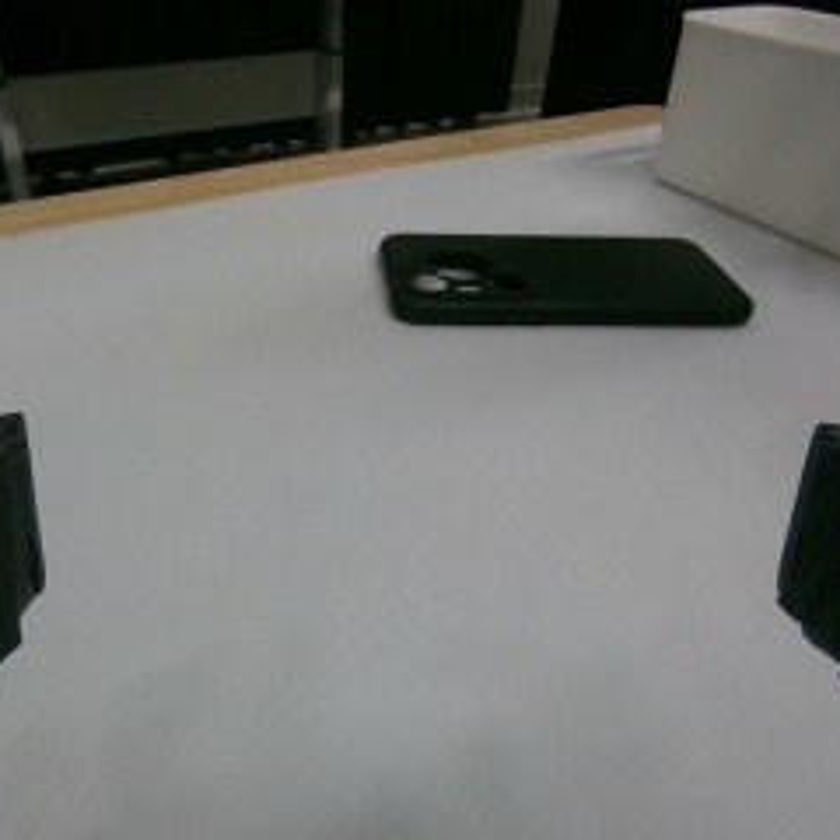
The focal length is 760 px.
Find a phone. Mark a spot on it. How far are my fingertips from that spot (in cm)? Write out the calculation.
Where the fingertips would meet: at (407, 434), depth ≈ 11.2 cm
Phone: at (467, 278), depth ≈ 35.1 cm
Ahead = object depth - fingertip depth = 35.1 - 11.2 = 23.9 cm
Right of the fingertips ≈ 4.9 cm
Down from the fingertips ≈ -6.8 cm
Total distance = √(ahead² + right² + down²) = √(23.9² + 4.9² + (-6.8)²) = 25.3 cm
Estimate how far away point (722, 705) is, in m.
0.186
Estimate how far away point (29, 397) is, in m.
0.277
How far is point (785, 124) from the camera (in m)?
0.397
